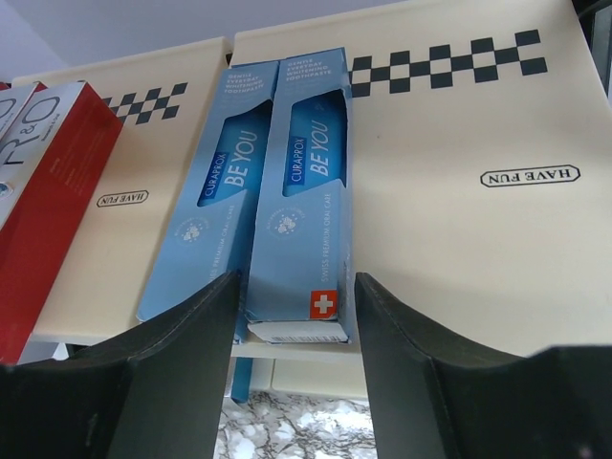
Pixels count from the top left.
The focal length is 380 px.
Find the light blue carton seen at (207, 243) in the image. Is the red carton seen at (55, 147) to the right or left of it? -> left
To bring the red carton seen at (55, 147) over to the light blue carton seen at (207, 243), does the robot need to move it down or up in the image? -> down
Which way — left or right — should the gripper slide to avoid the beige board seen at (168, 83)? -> right
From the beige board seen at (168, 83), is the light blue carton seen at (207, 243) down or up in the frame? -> down
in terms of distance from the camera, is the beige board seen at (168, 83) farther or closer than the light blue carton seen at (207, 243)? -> farther
